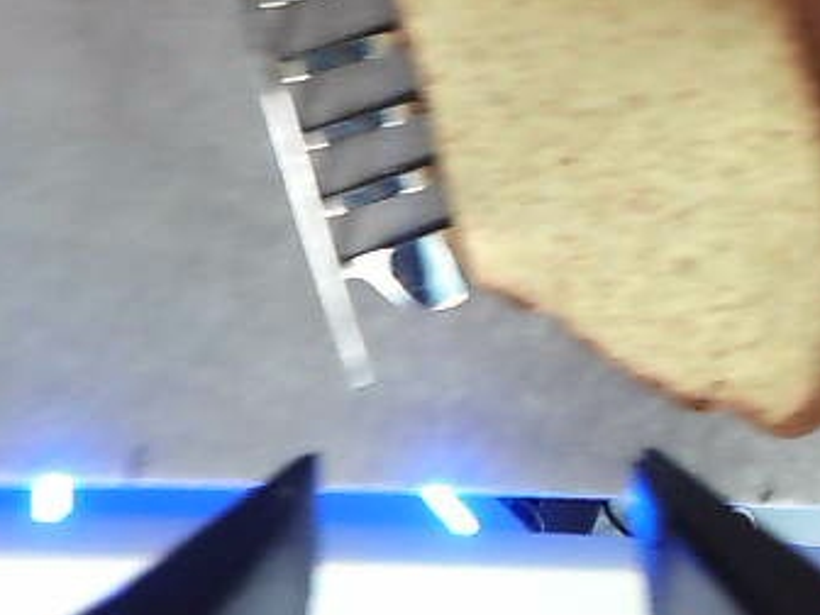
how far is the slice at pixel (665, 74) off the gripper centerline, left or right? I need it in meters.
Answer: 0.034 meters right.
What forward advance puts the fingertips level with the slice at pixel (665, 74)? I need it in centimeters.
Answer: 8.7 centimeters.
